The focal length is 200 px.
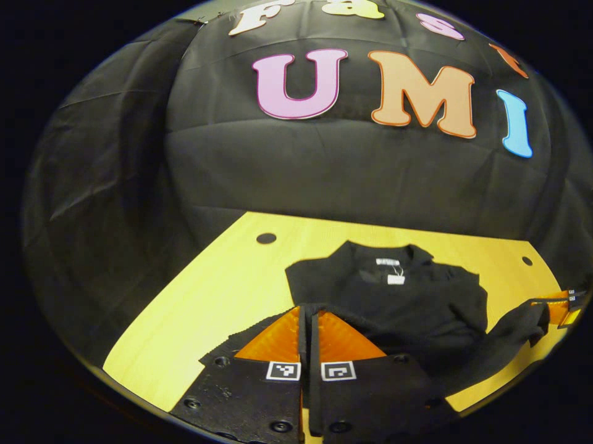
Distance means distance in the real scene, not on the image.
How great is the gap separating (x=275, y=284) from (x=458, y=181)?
601mm

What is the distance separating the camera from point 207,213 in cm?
73.2

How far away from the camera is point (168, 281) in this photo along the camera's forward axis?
0.656 metres

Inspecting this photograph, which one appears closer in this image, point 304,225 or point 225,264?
point 225,264

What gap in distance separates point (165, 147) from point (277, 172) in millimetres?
536

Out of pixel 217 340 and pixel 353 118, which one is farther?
pixel 353 118

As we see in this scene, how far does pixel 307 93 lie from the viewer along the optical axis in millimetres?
451

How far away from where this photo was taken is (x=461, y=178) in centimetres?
42.5

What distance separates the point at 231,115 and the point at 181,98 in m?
0.308

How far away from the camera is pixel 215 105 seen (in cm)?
53.3

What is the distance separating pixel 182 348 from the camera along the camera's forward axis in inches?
7.95

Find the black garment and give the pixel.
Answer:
[404, 296]

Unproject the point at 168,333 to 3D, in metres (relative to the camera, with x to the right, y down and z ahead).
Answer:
(-0.218, 0.207, 0.222)

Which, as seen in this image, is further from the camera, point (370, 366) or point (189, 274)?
point (189, 274)

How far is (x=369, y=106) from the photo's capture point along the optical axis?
16.80 inches

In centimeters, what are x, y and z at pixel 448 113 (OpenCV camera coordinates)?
(42.8, -36.1, 34.7)

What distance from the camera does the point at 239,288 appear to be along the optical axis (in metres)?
0.332

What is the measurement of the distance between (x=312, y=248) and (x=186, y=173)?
59.8 centimetres
